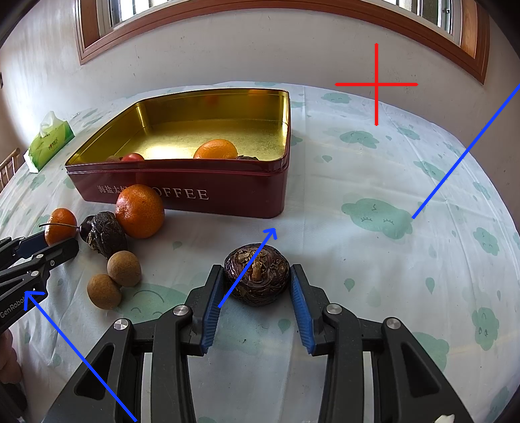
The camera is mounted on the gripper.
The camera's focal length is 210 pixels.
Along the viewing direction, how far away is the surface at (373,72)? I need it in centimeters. Around 41.3 cm.
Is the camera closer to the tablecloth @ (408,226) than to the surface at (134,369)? No.
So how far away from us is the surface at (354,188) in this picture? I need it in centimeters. Around 18.3 cm.
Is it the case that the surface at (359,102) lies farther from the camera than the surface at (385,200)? Yes.
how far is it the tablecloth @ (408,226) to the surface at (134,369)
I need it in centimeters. Around 21.3 cm.
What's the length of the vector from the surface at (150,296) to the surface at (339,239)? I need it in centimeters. Around 14.0 cm.
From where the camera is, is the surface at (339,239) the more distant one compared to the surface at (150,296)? Yes.
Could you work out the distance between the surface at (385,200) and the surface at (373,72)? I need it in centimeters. Around 49.0 cm.
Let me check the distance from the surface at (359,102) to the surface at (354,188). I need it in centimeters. Around 30.0 cm.
